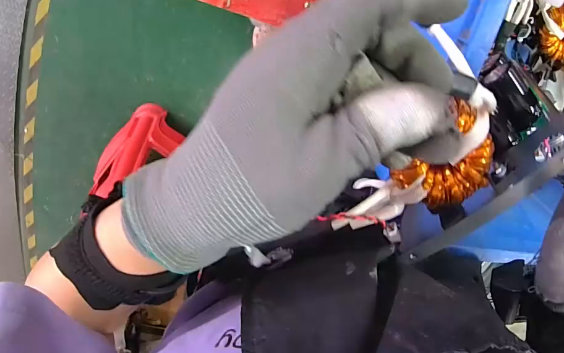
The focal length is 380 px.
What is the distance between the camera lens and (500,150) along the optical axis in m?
0.27

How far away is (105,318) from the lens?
23.3cm

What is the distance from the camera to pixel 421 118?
4.97 inches

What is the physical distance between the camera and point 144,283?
0.631ft

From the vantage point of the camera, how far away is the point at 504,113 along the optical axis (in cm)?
27.9

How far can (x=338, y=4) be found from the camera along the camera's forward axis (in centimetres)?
11.7

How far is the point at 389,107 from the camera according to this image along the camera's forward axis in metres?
0.13

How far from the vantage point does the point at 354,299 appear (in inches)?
7.54

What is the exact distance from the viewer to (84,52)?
3.639 ft
